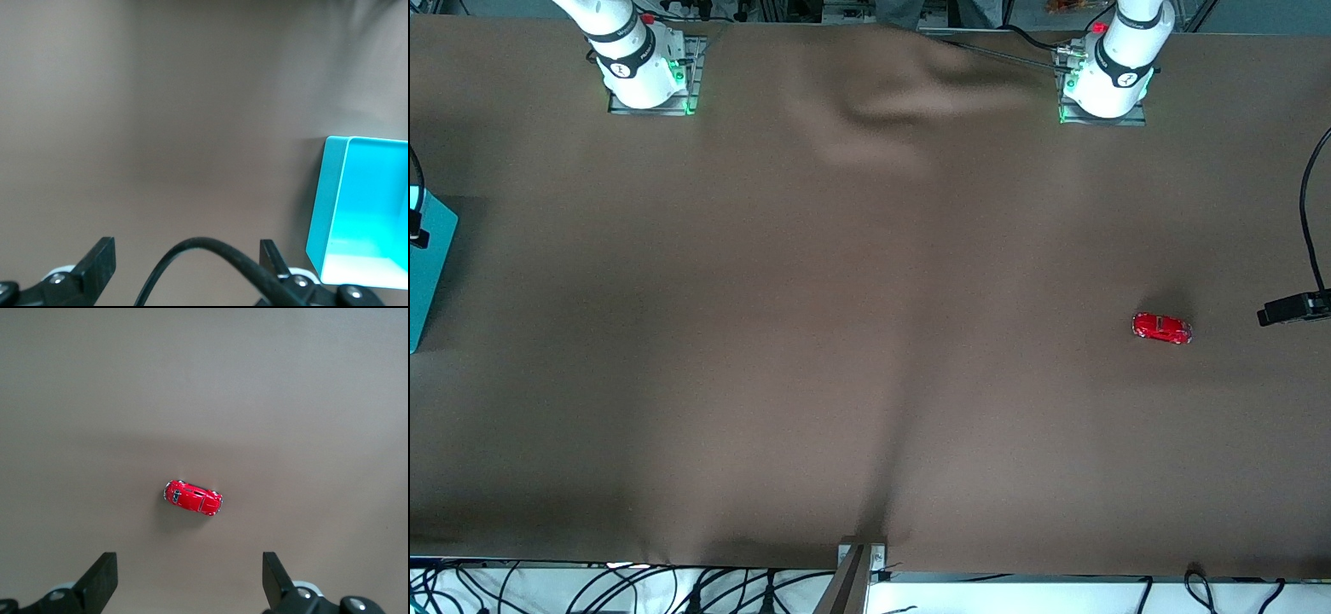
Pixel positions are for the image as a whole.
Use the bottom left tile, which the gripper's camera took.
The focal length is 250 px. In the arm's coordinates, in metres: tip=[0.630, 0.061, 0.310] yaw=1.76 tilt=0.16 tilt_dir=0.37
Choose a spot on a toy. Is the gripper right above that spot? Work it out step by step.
Toy: at (192, 497)
Where the gripper would land: (195, 456)
Offset right in the image ≈ -0.007 m
Offset up in the image ≈ -0.068 m
Image right, in the arm's axes = (cos(yaw), sin(yaw)) = (cos(1.76), sin(1.76)) = (-0.188, 0.982)
Image up, in the arm's axes = (-sin(yaw), cos(yaw)) = (-0.982, -0.188)
Move = offset right · image right + offset up · image up = -0.007 · (-0.188, 0.982) + (-0.068) · (-0.982, -0.188) = (0.068, 0.006) m
Target = tip + move = (0.630, 0.061) + (0.068, 0.006) = (0.698, 0.067) m
Length of the move = √(0.068² + 0.006²) = 0.068 m
Lined up (within 0.02 m)? 0.068 ≥ 0.02, so no
